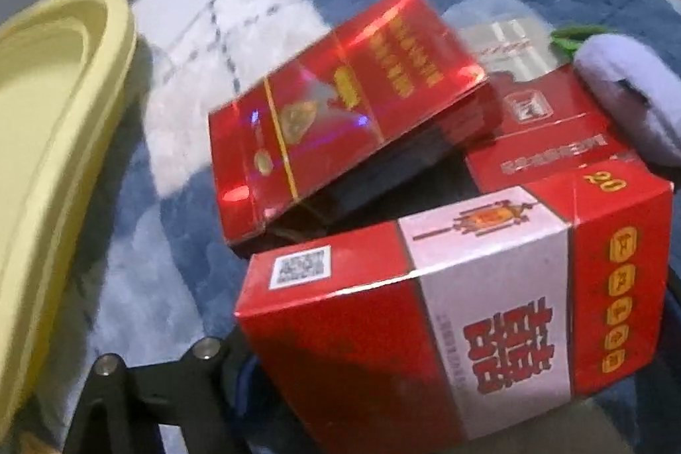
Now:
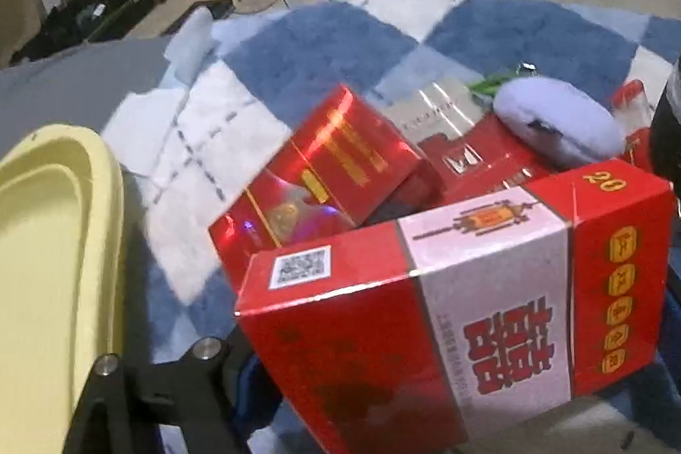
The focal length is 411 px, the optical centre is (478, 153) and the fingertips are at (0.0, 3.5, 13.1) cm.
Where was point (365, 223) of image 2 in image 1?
[395, 144]
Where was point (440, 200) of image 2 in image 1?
[489, 147]
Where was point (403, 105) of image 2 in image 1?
[471, 34]
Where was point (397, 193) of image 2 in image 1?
[447, 116]
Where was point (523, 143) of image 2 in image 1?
[601, 106]
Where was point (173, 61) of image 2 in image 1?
out of view
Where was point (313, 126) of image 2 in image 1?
[363, 20]
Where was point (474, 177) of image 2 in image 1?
[536, 129]
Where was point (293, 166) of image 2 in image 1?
[327, 58]
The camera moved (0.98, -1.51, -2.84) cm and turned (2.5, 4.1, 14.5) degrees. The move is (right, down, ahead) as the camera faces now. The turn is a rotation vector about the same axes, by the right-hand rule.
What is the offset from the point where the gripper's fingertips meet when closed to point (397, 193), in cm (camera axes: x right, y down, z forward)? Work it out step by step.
In image 1: (447, 116)
Lens distortion: small
Without the rotation = (447, 116) rotated by (-2.5, -4.1, -14.5) degrees = (412, 146)
Parallax in y = 146 − 193 = -47 px
Pixels from centre = 146 − 153 = -7 px
Depth = (focal length × move down − pixels from centre × move ahead) ÷ parallax = (411 × (-1.51) − (-7) × (-2.84)) ÷ (-47) = (-620.61 − 19.88) ÷ (-47) = -640.49 ÷ (-47) = 13.6 cm
Right of the camera = (x − centre x) × depth ÷ focal length = (397 − 478) × 13.6 ÷ 411 = -2.7 cm
Down from the camera = (y − centre y) × depth ÷ focal length = (193 − 153) × 13.6 ÷ 411 = 1.3 cm
From the fingertips = (right, down, depth) − fingertips = (-2.7, 1.3, 13.6) − (0.0, 3.5, 13.1) = (-2.7, -2.2, 0.5) cm
Would the fingertips close on that exact spot? no
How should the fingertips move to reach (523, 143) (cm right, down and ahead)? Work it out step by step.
In image 1: (601, 106)
Lens distortion: small
Without the rotation = (601, 106) rotated by (-2.5, -4.1, -14.5) degrees = (556, 100)
Parallax in y = 100 − 143 = -43 px
Pixels from centre = 100 − 153 = -53 px
Depth = (focal length × move down − pixels from centre × move ahead) ÷ parallax = (411 × (-1.51) − (-53) × (-2.84)) ÷ (-43) = (-620.61 − 150.52) ÷ (-43) = -771.13 ÷ (-43) = 17.9 cm
Right of the camera = (x − centre x) × depth ÷ focal length = (523 − 478) × 17.9 ÷ 411 = 2.0 cm
Down from the camera = (y − centre y) × depth ÷ focal length = (143 − 153) × 17.9 ÷ 411 = -0.4 cm
From the fingertips = (right, down, depth) − fingertips = (2.0, -0.4, 17.9) − (0.0, 3.5, 13.1) = (2.0, -3.9, 4.8) cm
Would the fingertips close on that exact spot? no
